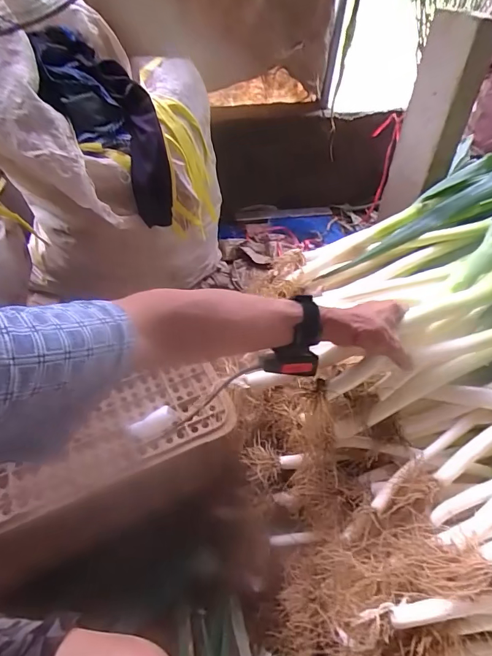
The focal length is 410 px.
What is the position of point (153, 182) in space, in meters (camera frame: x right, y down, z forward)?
(-0.184, -0.290, 0.813)

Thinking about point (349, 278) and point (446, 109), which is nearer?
point (349, 278)

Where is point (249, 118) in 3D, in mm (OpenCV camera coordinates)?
(11, -684, 1331)

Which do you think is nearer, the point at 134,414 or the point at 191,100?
the point at 134,414

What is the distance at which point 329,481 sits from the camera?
600 millimetres

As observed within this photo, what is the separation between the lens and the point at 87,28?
764 millimetres

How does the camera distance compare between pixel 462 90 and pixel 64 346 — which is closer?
pixel 64 346

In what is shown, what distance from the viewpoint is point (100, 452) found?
63.1 centimetres

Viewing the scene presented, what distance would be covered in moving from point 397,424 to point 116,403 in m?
0.445

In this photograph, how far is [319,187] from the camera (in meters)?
1.527

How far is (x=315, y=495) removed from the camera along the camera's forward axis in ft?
1.988

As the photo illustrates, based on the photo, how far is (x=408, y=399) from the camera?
0.579 meters

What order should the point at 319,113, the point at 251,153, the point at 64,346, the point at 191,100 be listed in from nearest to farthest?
the point at 64,346, the point at 191,100, the point at 319,113, the point at 251,153

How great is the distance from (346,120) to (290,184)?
31.0cm

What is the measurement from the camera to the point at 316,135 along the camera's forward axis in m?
1.335

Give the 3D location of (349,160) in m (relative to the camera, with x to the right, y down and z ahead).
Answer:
(0.360, -0.581, 1.415)

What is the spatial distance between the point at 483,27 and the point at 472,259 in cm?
41.7

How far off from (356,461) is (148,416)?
0.334m

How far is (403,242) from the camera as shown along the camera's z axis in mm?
761

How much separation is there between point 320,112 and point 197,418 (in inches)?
42.47

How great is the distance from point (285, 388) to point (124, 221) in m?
0.452

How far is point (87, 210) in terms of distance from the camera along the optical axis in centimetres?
77.1

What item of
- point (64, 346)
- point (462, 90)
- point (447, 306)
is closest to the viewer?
point (64, 346)
